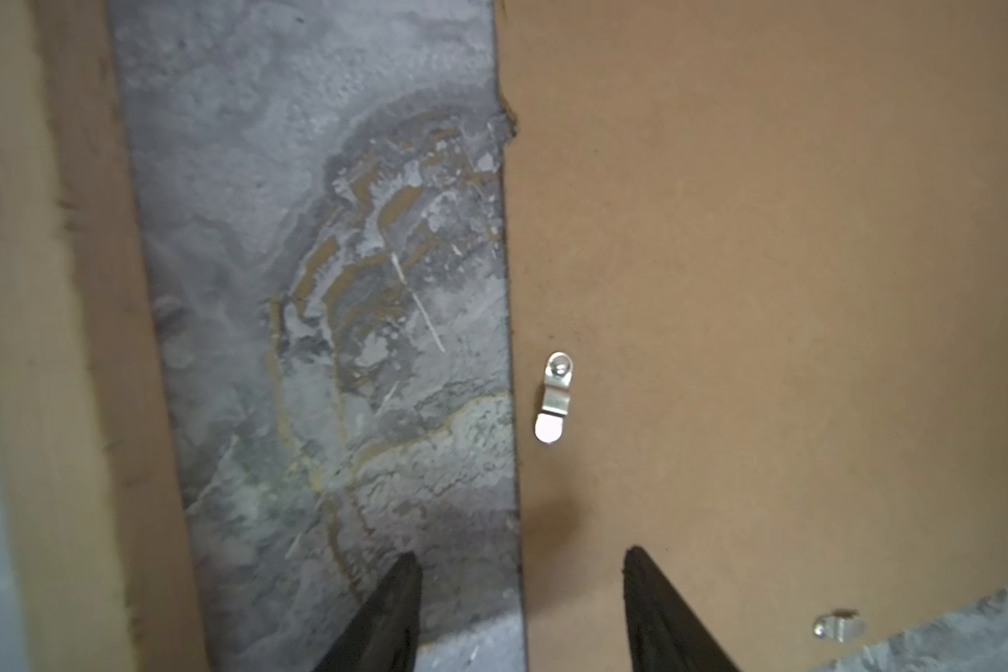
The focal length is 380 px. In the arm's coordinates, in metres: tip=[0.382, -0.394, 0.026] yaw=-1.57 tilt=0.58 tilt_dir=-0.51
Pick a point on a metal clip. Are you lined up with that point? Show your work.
Metal clip: at (556, 394)
Going straight down, the gripper lands at: (503, 553)
Offset right in the picture ≈ 0.014 m
Offset up in the picture ≈ 0.041 m
Picture right, in the arm's axes = (cos(yaw), sin(yaw)) = (cos(-1.57), sin(-1.57)) = (0.001, -1.000)
Picture up, in the arm's axes = (-sin(yaw), cos(yaw)) = (1.000, 0.001)
Move = offset right × picture right + offset up × picture up = 0.014 × (0.001, -1.000) + 0.041 × (1.000, 0.001) = (0.041, -0.014) m
Goal = tip + move = (0.382, -0.394) + (0.041, -0.014) = (0.423, -0.408) m
Length of the move = √(0.041² + (-0.014)²) = 0.043 m
Lined up (within 0.02 m)? 0.043 ≥ 0.02, so no
